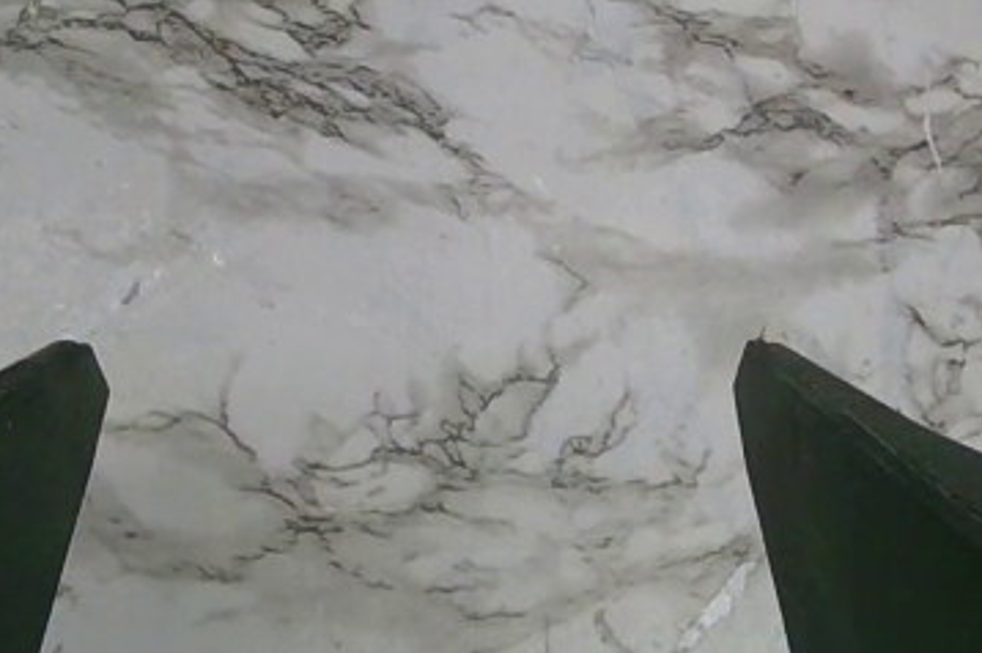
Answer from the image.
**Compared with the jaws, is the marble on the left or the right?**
right

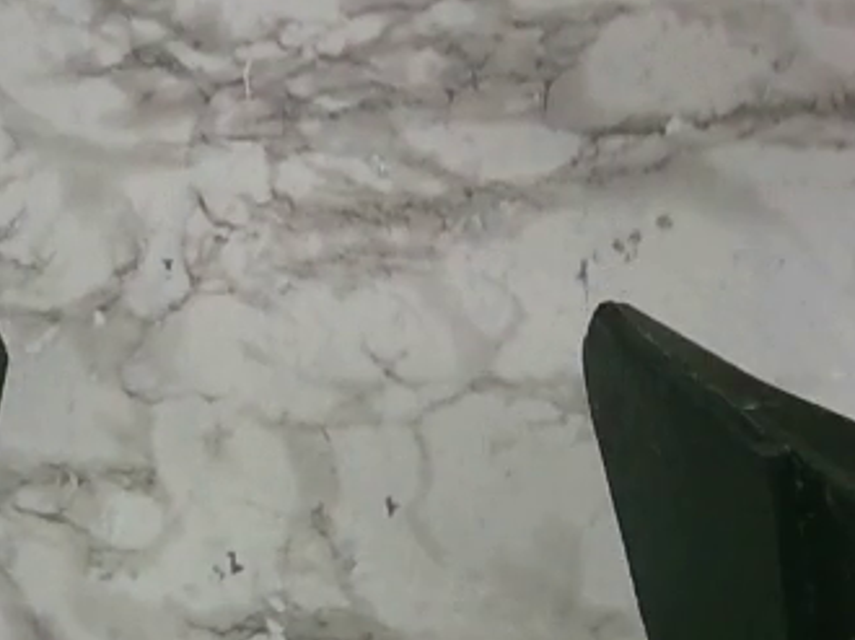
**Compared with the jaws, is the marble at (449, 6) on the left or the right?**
right

